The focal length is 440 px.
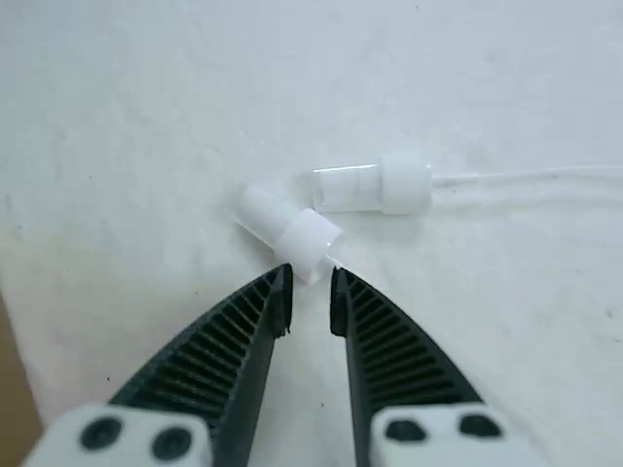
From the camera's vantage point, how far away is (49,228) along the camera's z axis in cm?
18.4

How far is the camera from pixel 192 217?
0.18 metres

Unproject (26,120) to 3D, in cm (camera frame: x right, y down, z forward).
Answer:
(-13.6, -5.3, 20.3)

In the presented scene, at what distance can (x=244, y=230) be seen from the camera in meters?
0.17

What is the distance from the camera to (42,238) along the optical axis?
0.18 meters

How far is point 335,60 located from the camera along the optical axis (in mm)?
195

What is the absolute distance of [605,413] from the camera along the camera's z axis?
5.66 inches

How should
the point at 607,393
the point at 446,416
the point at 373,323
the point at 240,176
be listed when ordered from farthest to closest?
the point at 240,176
the point at 607,393
the point at 373,323
the point at 446,416

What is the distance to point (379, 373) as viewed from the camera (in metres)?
0.10

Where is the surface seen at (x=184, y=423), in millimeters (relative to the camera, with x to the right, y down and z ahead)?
(-22, 31, 72)

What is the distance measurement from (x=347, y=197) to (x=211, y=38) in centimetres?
10.7

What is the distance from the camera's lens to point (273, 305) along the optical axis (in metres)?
0.12

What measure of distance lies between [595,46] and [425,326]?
13.9 cm

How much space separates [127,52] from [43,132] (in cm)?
5.3

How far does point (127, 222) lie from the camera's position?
181mm

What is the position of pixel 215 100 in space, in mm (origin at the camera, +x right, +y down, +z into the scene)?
(-47, -59, 195)

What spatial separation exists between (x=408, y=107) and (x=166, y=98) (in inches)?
4.21

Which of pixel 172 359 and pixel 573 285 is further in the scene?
pixel 573 285

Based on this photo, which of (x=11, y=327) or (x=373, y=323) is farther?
(x=11, y=327)

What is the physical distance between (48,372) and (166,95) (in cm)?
12.4

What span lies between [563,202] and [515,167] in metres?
0.02

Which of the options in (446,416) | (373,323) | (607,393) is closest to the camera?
(446,416)

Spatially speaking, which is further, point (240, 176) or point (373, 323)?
point (240, 176)
